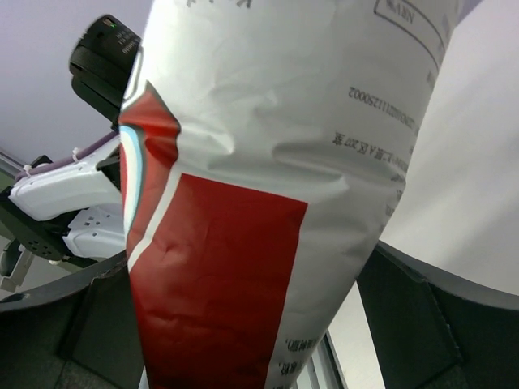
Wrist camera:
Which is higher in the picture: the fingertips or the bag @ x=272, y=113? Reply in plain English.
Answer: The bag @ x=272, y=113 is higher in the picture.
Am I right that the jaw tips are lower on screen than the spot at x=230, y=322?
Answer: No.
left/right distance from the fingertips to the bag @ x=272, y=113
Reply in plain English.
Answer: The side offset from the fingertips to the bag @ x=272, y=113 works out to 0.4 cm right.
